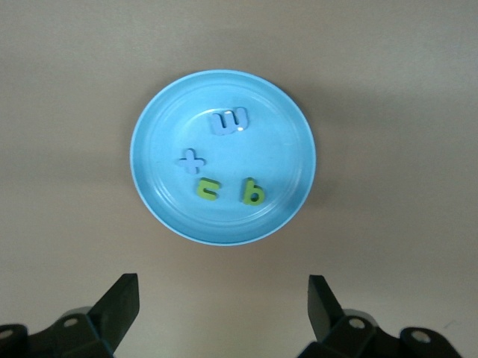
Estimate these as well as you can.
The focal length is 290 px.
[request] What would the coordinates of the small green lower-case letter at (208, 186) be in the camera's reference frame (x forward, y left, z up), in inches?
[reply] (13.3, 1.5, -0.2)
